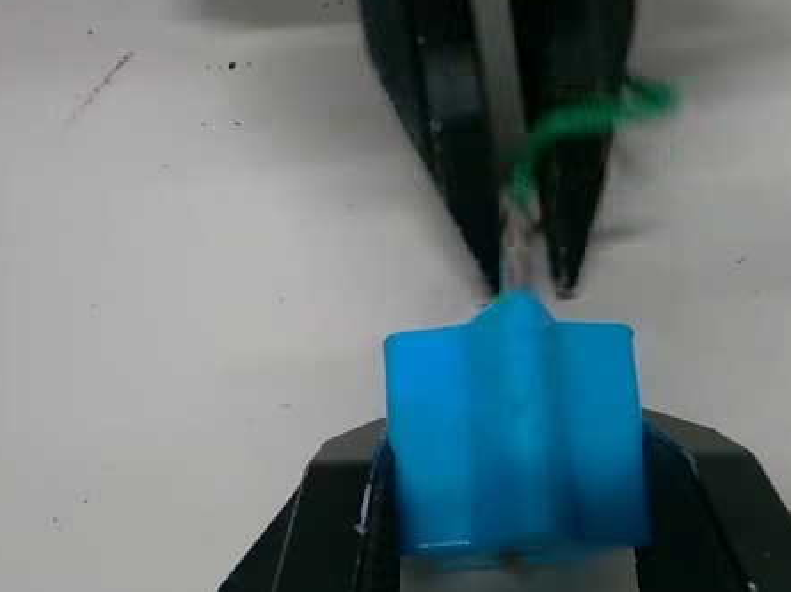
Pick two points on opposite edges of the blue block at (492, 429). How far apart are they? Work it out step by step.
Actual size ≈ 3.0 cm
Edges: (388, 436), (640, 420)
Apparent size = √((640 - 388)² + (436 - 420)²) = 253 px
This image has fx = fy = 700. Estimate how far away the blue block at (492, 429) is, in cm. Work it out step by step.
Distance from the camera = focal length · actual size / apparent size = 700 · 3.0 / 253 = 8.3 cm
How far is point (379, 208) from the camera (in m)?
0.116
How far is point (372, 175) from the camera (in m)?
0.118
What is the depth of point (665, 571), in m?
0.077
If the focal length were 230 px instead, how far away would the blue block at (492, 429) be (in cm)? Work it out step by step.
Distance from the camera = focal length · actual size / apparent size = 230 · 3.0 / 253 = 2.7 cm
